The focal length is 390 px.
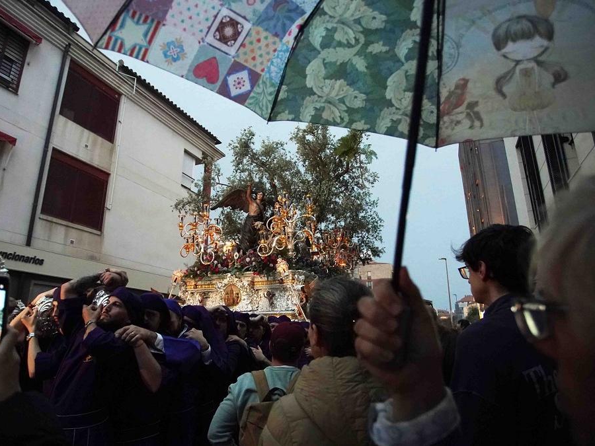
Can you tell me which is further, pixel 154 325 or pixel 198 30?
pixel 154 325

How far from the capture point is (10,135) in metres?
11.0

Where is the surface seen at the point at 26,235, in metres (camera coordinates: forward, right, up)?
(11.14, -8.12, -0.38)

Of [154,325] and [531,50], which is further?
[154,325]

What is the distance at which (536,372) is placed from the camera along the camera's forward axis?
5.13 feet

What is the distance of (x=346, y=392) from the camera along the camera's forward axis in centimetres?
156

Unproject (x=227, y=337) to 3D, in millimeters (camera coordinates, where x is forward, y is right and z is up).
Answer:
(4467, -821, -1335)

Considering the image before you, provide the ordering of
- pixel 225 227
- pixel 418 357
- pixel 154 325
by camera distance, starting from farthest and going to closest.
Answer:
pixel 225 227 → pixel 154 325 → pixel 418 357

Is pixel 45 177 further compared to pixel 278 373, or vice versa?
pixel 45 177

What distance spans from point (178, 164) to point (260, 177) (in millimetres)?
4582

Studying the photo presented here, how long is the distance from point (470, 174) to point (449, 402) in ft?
111

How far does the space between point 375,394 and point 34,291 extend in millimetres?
12640

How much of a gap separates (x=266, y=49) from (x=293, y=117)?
1.30 ft

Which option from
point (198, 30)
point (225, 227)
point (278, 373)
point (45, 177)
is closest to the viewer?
point (198, 30)

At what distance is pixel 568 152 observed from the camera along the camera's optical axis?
8.25m

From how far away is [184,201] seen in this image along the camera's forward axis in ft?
52.6

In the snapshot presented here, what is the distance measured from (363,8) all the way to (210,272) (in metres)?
9.65

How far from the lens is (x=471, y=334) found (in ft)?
5.74

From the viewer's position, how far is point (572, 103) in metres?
2.17

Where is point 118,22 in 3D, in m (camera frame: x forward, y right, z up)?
(1.85, -0.88, 0.98)

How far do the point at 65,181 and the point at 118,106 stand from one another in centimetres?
385

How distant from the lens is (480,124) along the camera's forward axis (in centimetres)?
227

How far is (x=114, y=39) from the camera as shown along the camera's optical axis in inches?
73.3
